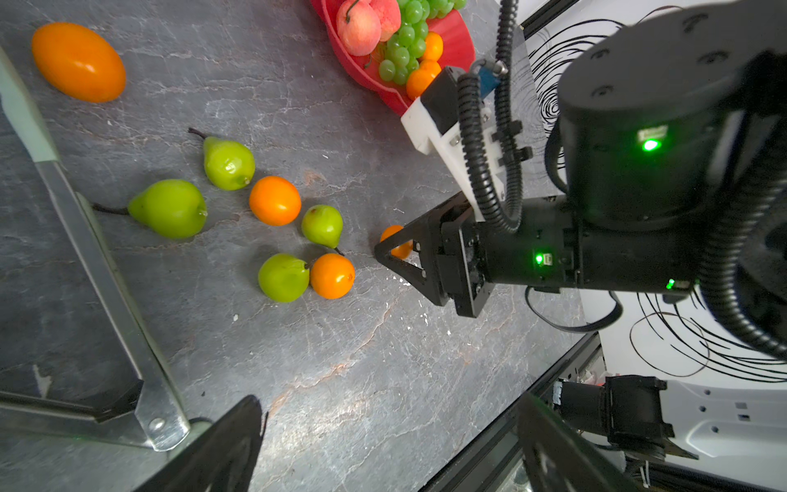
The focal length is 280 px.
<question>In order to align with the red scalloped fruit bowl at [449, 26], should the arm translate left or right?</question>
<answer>right</answer>
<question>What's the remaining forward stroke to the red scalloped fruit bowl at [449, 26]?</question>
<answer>378 millimeters</answer>
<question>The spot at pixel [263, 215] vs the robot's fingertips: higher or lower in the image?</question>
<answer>higher</answer>
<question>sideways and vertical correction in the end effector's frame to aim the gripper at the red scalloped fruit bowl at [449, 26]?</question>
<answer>right 77 millimeters, up 168 millimeters</answer>
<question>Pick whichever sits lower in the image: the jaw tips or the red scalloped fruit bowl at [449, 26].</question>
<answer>the jaw tips</answer>
